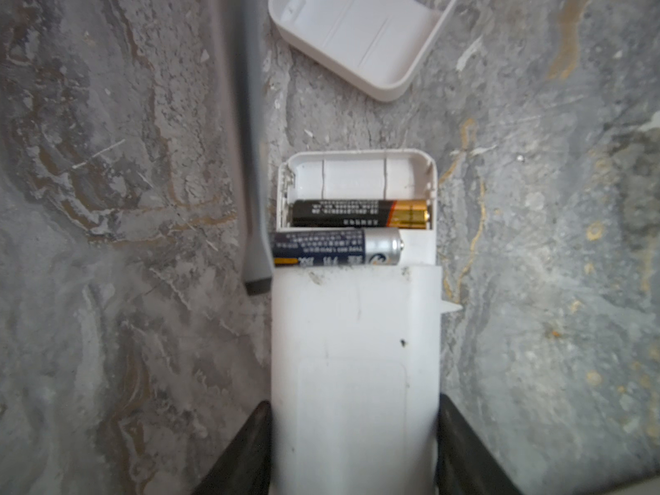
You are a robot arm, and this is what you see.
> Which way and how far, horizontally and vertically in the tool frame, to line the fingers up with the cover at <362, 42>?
Right: 0.005m and up: 0.106m.
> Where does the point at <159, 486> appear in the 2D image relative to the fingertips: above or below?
Below.
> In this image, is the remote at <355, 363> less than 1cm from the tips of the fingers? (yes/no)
No.
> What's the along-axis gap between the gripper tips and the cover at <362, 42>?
0.059m.
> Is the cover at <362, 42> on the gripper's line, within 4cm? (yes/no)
No.
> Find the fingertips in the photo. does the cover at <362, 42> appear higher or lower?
Higher.
